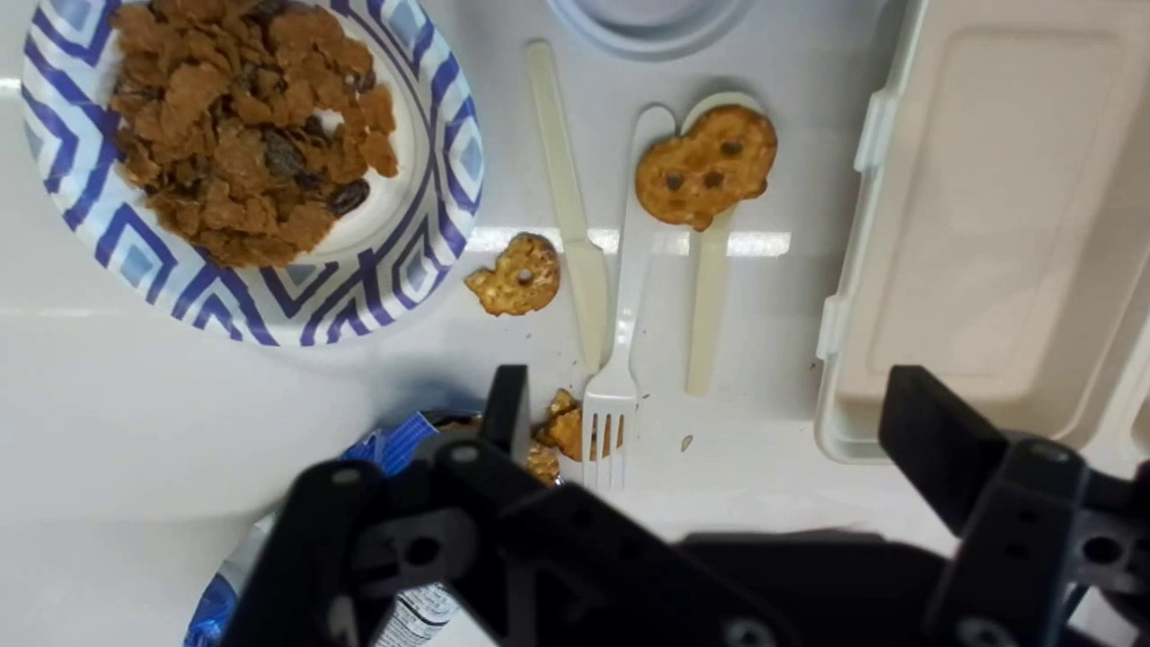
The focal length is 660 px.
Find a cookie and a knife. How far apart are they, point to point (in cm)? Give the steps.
Cookie: at (704, 169), depth: about 27.6 cm
Knife: at (585, 254), depth: about 29.5 cm
Offset in the image plane: about 6.0 cm
Depth offset = 29.5 - 27.6 = 1.9 cm
Straight-line distance = sqrt(offset in the image plane^2 + depth offset^2) = sqrt(6.0^2 + 1.9^2) = 6.3 cm
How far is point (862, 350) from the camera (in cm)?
33.0
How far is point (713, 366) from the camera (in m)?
0.33
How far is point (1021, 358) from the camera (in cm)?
33.8
